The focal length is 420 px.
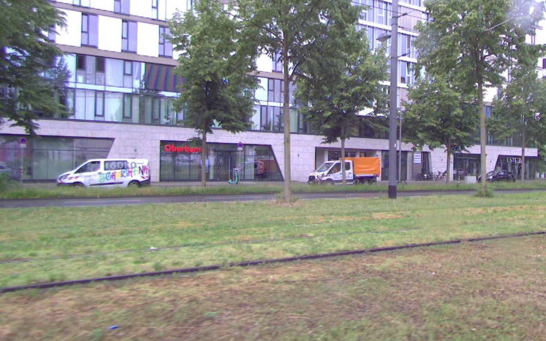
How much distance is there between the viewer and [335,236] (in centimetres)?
757

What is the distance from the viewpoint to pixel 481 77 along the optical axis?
20873 millimetres

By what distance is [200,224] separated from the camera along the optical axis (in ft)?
30.1

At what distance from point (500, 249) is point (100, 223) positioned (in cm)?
782

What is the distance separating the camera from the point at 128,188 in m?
23.4

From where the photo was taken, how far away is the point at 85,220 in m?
10.0

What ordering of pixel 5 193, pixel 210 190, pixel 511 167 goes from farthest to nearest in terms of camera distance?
1. pixel 511 167
2. pixel 210 190
3. pixel 5 193

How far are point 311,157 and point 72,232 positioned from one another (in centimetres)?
3603

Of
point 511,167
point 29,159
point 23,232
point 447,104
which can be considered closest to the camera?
point 23,232

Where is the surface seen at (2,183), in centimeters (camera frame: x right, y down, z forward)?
(-1259, 58, 2166)

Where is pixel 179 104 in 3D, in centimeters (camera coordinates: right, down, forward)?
(-597, -411, 2825)

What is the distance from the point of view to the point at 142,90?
3725 cm

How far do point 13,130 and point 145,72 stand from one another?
1033 cm

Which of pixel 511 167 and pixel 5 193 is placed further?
pixel 511 167

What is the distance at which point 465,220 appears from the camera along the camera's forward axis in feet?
31.9

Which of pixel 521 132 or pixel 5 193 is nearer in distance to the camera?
pixel 5 193

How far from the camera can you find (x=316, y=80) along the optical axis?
16.5m

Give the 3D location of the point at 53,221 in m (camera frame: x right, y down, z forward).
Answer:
(-4.85, 1.09, 10.17)

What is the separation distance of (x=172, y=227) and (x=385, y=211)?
19.1 feet

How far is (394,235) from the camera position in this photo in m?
7.63

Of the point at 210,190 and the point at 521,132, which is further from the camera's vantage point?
the point at 521,132

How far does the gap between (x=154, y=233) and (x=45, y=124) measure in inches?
1206

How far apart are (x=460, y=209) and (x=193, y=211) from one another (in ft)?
24.5
